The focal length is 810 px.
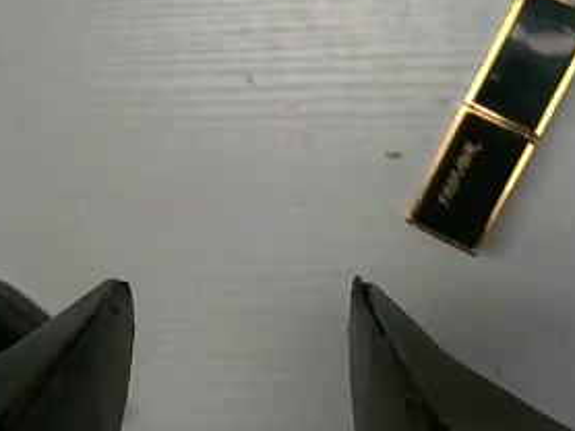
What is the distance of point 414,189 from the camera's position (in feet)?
0.829

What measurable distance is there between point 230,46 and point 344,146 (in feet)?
0.160

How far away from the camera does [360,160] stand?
0.836 feet

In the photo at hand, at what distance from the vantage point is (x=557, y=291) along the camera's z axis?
247mm

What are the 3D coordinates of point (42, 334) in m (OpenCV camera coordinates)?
(-0.035, 0.017, 0.114)

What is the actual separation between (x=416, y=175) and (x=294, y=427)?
92 mm

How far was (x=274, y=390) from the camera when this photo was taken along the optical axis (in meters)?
0.269

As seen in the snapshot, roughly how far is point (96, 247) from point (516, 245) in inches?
5.45

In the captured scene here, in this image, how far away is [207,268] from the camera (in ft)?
0.884

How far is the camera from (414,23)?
24.7 cm

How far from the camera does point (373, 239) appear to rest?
25.7 cm

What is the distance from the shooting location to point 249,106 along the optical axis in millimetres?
261

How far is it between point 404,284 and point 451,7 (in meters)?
0.086

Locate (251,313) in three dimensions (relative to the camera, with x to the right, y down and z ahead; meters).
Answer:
(-0.012, 0.032, 0.268)

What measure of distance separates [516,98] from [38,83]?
15.7 centimetres

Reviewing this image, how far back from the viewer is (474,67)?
24.5cm

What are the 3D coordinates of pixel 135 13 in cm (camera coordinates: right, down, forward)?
(-5.0, -6.6, 26.5)
